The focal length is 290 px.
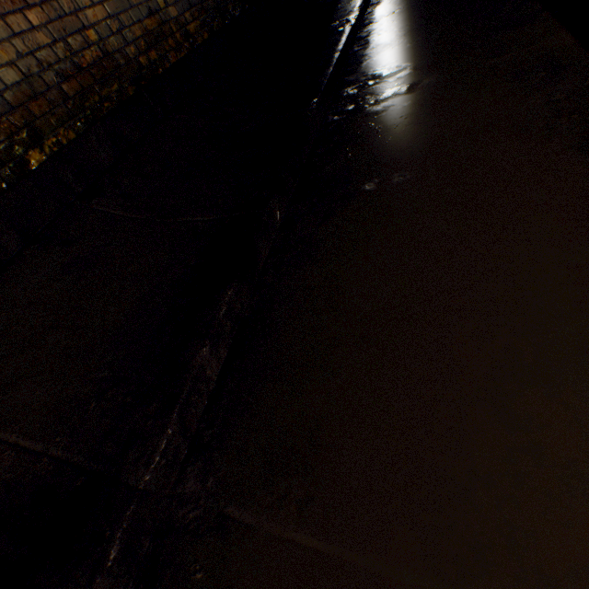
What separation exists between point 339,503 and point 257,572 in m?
0.25

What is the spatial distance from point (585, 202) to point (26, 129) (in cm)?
288

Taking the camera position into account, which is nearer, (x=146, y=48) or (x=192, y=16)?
(x=146, y=48)

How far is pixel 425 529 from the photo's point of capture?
2.09ft

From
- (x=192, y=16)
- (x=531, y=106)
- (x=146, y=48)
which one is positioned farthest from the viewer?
(x=192, y=16)

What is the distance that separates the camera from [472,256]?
101 centimetres

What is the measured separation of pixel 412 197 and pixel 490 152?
39 centimetres

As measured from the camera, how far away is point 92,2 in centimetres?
225

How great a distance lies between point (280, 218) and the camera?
1.66 metres

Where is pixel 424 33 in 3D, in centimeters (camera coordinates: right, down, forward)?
(117, -234, 264)

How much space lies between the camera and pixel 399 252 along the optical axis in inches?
45.6

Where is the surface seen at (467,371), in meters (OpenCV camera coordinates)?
(0.47, 0.21, 0.80)

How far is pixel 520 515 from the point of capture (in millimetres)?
594

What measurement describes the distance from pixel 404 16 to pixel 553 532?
4.54 m

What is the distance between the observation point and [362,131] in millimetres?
1947

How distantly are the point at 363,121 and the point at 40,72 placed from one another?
7.08 feet

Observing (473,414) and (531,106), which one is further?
(531,106)

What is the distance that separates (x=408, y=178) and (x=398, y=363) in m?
0.98

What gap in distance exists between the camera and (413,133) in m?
1.66

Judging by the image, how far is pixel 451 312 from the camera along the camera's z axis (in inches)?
36.2

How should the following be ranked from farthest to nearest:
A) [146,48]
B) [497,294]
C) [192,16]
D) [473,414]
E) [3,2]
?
[192,16], [146,48], [3,2], [497,294], [473,414]

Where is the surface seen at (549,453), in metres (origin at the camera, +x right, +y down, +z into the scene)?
(0.55, 0.34, 0.63)
